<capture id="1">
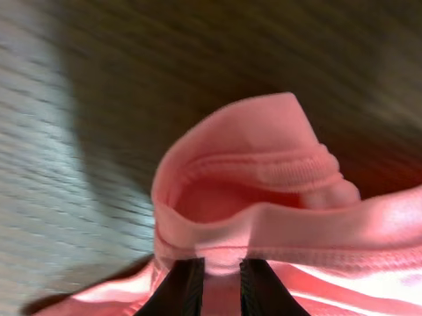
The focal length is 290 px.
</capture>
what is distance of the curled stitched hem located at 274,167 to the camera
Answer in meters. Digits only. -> 0.075
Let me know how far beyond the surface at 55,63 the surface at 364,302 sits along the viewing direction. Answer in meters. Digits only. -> 0.034
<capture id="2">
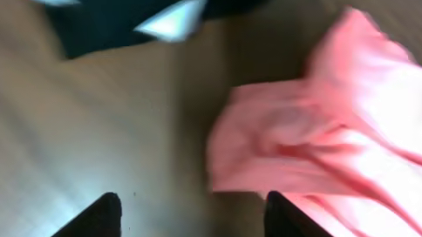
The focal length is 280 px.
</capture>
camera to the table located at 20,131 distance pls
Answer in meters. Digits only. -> 0.198
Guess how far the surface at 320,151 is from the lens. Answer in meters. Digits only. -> 0.228
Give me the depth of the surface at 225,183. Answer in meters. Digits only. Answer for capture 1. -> 0.077
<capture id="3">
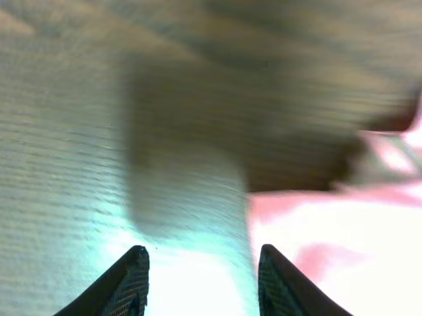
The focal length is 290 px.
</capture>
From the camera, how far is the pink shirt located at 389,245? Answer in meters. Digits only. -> 0.145
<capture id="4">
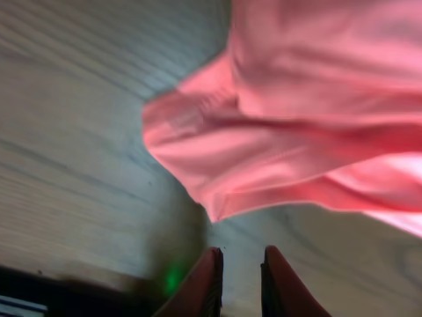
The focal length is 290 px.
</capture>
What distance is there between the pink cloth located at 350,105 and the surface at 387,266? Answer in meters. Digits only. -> 0.160
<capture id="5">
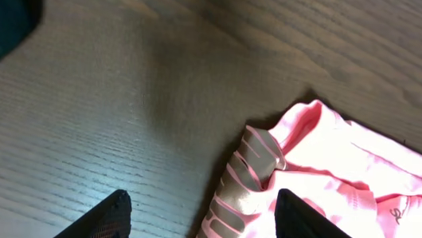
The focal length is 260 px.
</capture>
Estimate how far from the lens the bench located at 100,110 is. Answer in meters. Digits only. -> 0.199
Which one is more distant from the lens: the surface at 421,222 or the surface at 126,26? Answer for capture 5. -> surface at 421,222
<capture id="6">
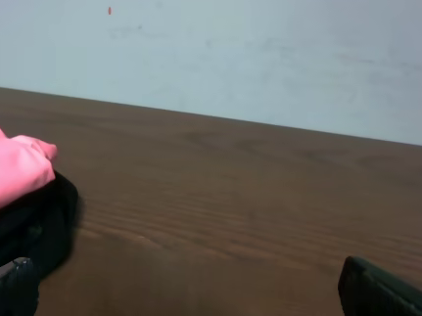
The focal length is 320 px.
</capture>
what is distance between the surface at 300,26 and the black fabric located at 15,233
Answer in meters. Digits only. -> 0.512
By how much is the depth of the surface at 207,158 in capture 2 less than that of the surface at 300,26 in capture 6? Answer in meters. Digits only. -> 0.320
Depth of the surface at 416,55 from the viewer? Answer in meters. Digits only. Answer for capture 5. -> 0.257
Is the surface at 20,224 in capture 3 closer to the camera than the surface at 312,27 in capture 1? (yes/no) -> No
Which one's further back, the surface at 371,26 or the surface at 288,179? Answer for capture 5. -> surface at 371,26
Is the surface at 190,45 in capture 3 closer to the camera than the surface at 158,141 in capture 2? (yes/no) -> Yes
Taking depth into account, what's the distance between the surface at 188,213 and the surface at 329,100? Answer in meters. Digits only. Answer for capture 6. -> 0.380
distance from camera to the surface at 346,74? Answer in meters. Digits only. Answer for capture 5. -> 0.242
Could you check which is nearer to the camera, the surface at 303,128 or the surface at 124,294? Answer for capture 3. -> surface at 124,294
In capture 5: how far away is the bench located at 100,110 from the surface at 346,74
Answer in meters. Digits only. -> 0.218
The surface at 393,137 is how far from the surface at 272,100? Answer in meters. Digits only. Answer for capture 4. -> 0.078
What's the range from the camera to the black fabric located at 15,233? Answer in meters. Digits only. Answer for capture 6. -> 0.236
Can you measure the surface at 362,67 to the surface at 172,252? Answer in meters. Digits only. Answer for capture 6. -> 0.470
